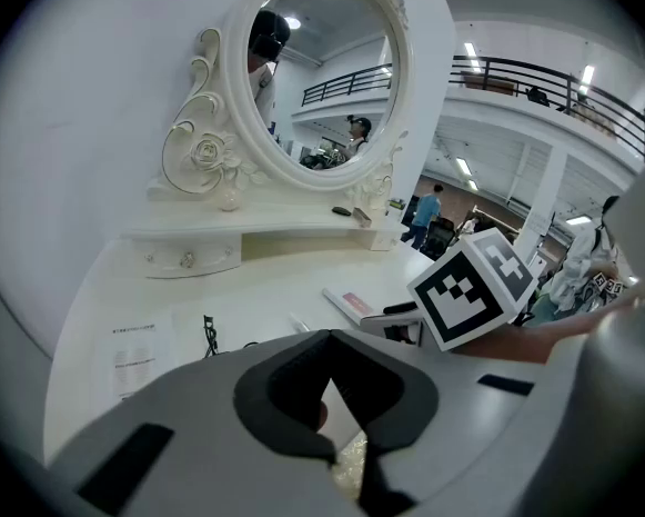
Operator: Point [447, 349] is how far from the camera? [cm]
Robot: About 10.2cm.
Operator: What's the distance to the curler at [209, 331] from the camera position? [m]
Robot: 0.166m, roughly.
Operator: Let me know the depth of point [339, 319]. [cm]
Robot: 25.8cm.
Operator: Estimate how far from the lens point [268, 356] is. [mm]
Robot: Roughly 75mm.
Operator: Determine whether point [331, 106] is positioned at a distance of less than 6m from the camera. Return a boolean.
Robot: True
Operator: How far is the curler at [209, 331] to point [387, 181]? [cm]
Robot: Close to 63.0cm.
